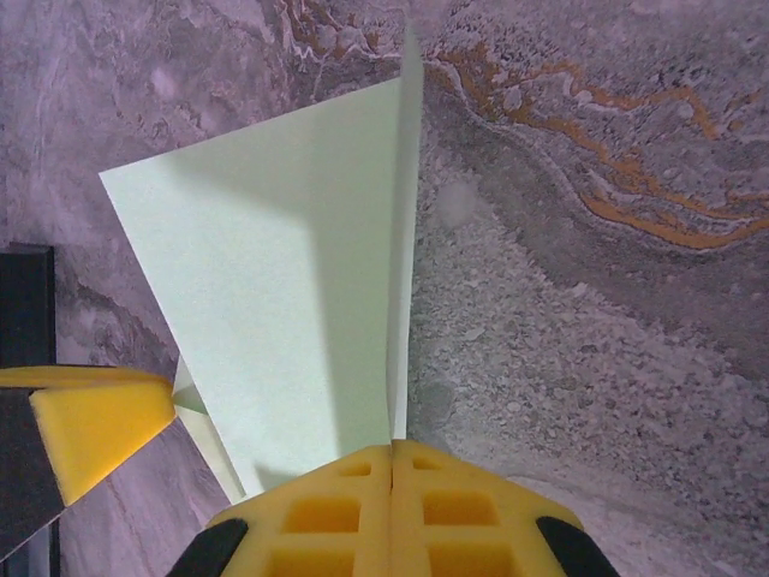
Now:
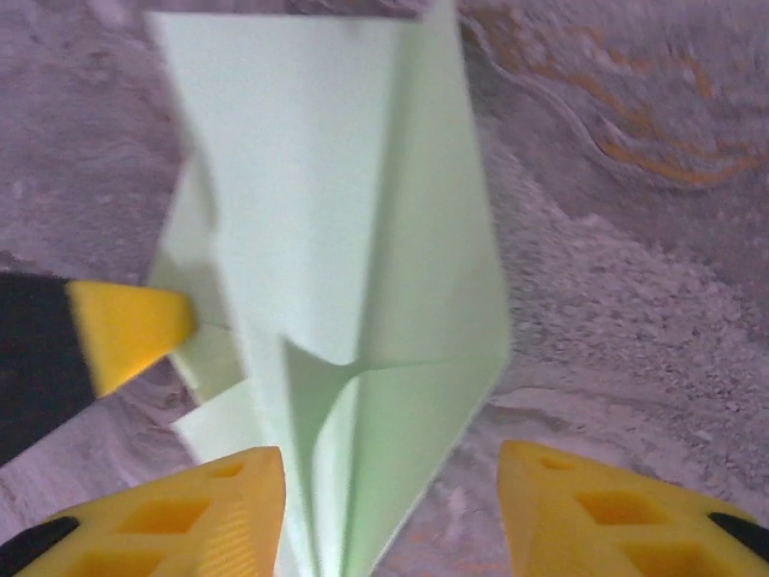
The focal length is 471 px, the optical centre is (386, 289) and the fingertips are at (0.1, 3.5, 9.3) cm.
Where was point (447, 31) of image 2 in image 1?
[411, 76]
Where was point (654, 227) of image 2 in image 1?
[652, 301]
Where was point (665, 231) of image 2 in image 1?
[665, 306]
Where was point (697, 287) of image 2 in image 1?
[708, 379]
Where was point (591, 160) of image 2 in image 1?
[576, 219]
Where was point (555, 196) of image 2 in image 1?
[539, 261]
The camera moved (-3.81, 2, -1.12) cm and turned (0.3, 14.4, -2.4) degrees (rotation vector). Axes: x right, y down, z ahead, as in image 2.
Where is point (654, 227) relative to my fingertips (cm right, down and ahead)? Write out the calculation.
Same point in image 1: (652, 301)
Lens distortion: small
Corrected for the turn = (652, 301) rotated by (-0.3, -14.4, 2.4) degrees = (512, 310)
Parallax in x = 512 − 654 = -142 px
Pixels from centre = 512 − 386 = 126 px
Depth = (focal length × move right − pixels from centre × move ahead) ÷ parallax = (471 × (-3.81) − 126 × (-1.12)) ÷ (-142) = (-1794.51 − (-141.12)) ÷ (-142) = -1653.39 ÷ (-142) = 11.6 cm
Right of the camera = (x − centre x) × depth ÷ focal length = (654 − 386) × 11.6 ÷ 471 = 6.6 cm
Down from the camera = (y − centre y) × depth ÷ focal length = (227 − 289) × 11.6 ÷ 471 = -1.5 cm
Offset = (right, down, depth) − fingertips = (6.6, -1.5, 11.6) − (0.1, 3.5, 9.3) = (6.5, -5.0, 2.3) cm
Would the fingertips close on that exact spot? no
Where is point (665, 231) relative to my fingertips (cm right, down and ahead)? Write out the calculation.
Same point in image 1: (665, 306)
Lens distortion: small
Corrected for the turn = (665, 306) rotated by (-0.3, -14.4, 2.4) degrees = (522, 315)
Parallax in x = 522 − 665 = -143 px
Pixels from centre = 522 − 386 = 136 px
Depth = (focal length × move right − pixels from centre × move ahead) ÷ parallax = (471 × (-3.81) − 136 × (-1.12)) ÷ (-143) = (-1794.51 − (-152.32)) ÷ (-143) = -1642.19 ÷ (-143) = 11.5 cm
Right of the camera = (x − centre x) × depth ÷ focal length = (665 − 386) × 11.5 ÷ 471 = 6.8 cm
Down from the camera = (y − centre y) × depth ÷ focal length = (231 − 289) × 11.5 ÷ 471 = -1.4 cm
Offset = (right, down, depth) − fingertips = (6.8, -1.4, 11.5) − (0.1, 3.5, 9.3) = (6.7, -4.9, 2.2) cm
Would the fingertips close on that exact spot? no
